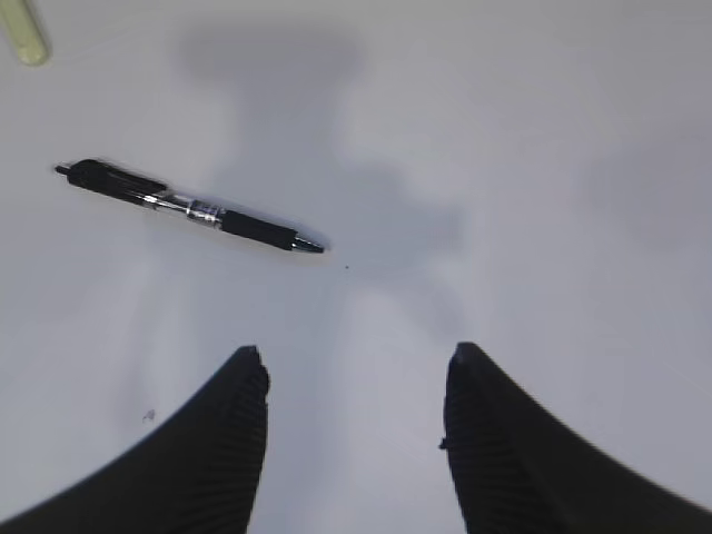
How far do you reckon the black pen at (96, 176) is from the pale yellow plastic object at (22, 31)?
9.0cm
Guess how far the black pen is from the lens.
28.8cm
